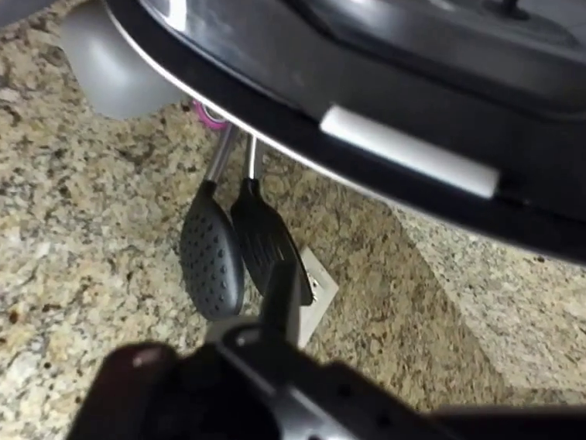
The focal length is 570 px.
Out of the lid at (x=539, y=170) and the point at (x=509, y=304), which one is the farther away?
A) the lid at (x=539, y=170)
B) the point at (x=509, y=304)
B)
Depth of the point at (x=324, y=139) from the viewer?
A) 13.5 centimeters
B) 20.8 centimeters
A)
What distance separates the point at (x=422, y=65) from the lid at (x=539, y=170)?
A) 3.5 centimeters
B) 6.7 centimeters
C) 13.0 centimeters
A)
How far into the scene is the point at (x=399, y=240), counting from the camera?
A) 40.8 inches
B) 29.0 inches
B)
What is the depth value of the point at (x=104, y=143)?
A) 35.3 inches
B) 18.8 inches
B)
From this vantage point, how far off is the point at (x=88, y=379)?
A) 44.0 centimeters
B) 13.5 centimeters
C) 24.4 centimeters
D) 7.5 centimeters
A)
